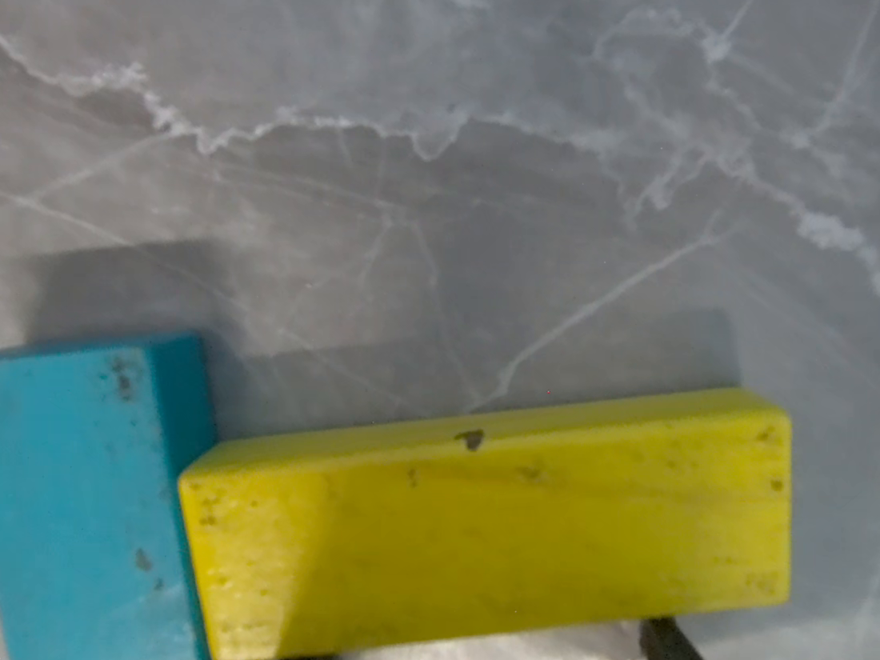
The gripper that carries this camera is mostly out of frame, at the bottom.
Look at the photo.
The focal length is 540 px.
1. Compute the x-y correction (gripper frame, no approach) needed to point the gripper at the blue block at pixel <74, 526>. Give it in centimeters. Just the number. Count left and up as positive.
(+6.2, +3.1)
2. Find the gripper displacement, left-right and up-down in the camera view, that aligns it with the yellow block at pixel <490, 526>. Give it in centimeters. Just the number. Positive means left and up.
(+0.1, +2.9)
